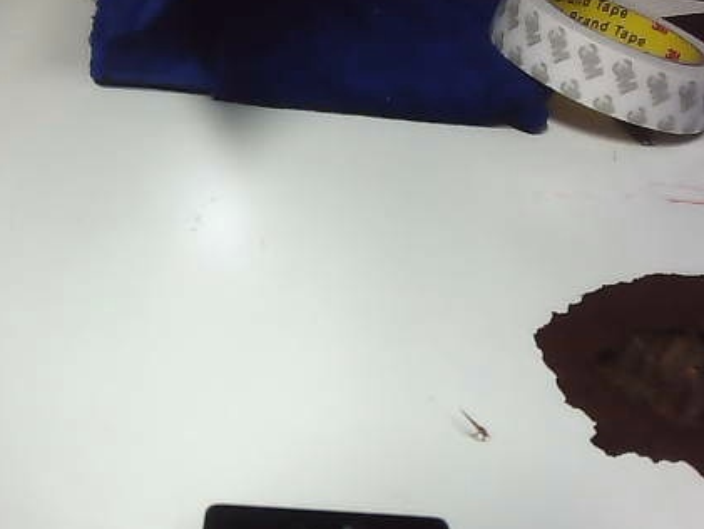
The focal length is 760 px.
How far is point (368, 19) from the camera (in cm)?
40.0
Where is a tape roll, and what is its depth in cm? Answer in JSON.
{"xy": [629, 66], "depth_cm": 33.8}
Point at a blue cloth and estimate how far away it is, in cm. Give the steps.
Position in the image: (368, 34)
Endpoints: (97, 8), (493, 47)
Span in pixels = √((493 − 97)² + (47 − 8)²) = 398 px
Actual span ≈ 21.5 cm
Distance from the camera = focal length × actual span / span in pixels = 760 × 21.5 / 398 = 41.1 cm
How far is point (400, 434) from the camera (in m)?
0.21
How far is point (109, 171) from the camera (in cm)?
30.0
